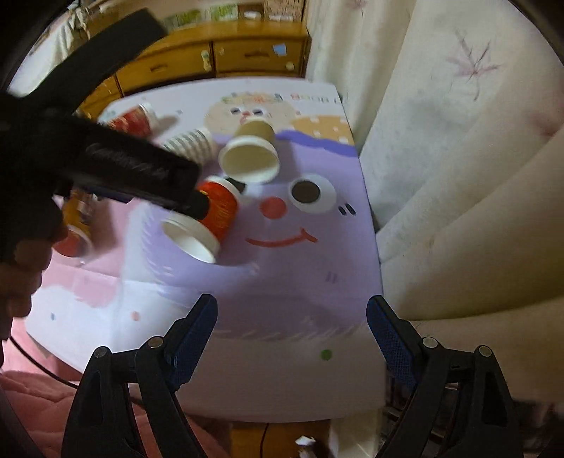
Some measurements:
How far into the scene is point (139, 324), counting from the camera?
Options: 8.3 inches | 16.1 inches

8.3 inches

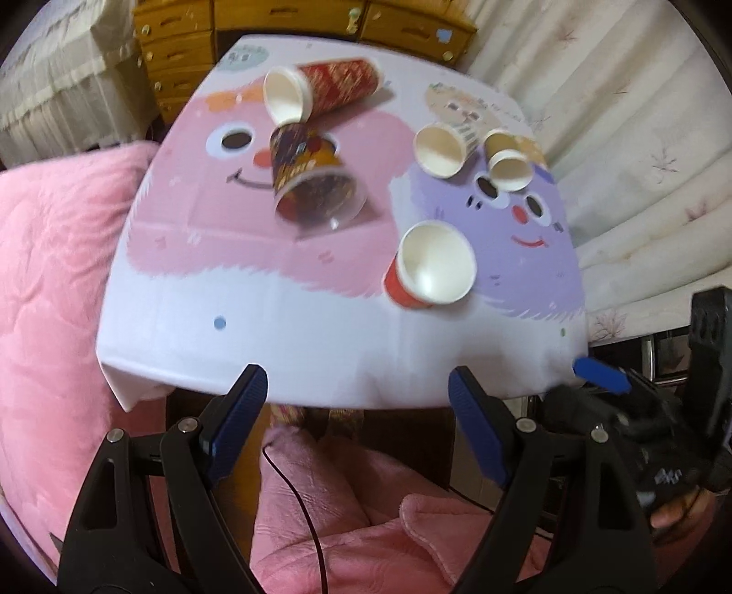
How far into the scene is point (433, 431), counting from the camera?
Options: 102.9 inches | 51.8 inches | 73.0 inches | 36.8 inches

36.8 inches

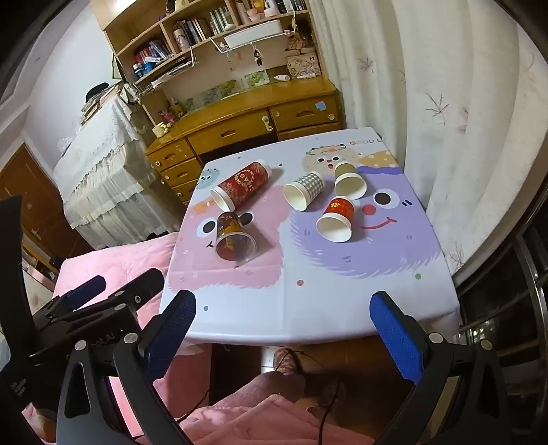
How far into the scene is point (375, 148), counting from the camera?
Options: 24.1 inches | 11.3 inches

24.1 inches

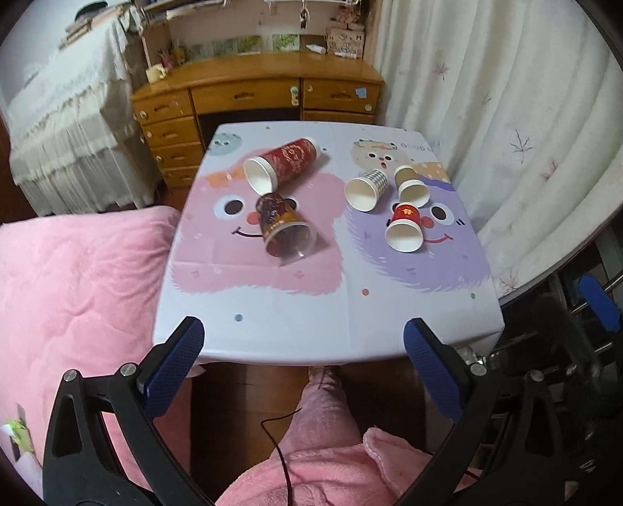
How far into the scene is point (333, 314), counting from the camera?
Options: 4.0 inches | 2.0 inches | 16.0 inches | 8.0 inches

16.0 inches

